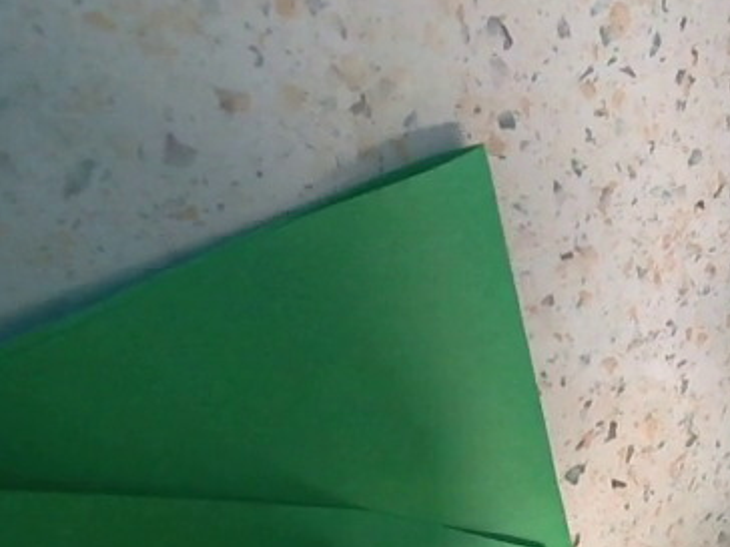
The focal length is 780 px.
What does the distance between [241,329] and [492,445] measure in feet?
0.13

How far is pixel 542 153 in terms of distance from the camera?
4.09 inches

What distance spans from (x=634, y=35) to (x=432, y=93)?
1.52 inches

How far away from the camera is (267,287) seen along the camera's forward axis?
0.08 metres

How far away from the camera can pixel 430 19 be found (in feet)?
0.30

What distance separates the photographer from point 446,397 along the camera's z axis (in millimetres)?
96

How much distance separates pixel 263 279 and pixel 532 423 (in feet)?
0.15

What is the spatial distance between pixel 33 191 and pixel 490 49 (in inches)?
2.14

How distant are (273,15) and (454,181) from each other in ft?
0.09

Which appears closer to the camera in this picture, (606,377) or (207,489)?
(207,489)

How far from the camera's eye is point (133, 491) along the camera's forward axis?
0.248ft

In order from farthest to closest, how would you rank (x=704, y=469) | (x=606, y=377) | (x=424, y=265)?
(x=704, y=469), (x=606, y=377), (x=424, y=265)

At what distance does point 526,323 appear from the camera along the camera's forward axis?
0.348 feet

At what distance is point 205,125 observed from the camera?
0.256ft

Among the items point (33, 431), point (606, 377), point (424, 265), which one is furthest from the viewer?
point (606, 377)

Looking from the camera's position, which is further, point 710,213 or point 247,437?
point 710,213

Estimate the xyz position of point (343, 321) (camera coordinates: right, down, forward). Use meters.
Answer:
(-0.002, 0.005, 0.086)

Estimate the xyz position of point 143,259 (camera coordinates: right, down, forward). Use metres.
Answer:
(-0.020, -0.001, 0.076)

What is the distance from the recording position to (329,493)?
0.09 m

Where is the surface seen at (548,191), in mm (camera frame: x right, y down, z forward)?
(25, -11, 105)

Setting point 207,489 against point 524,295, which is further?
point 524,295

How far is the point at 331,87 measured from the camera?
0.280 ft
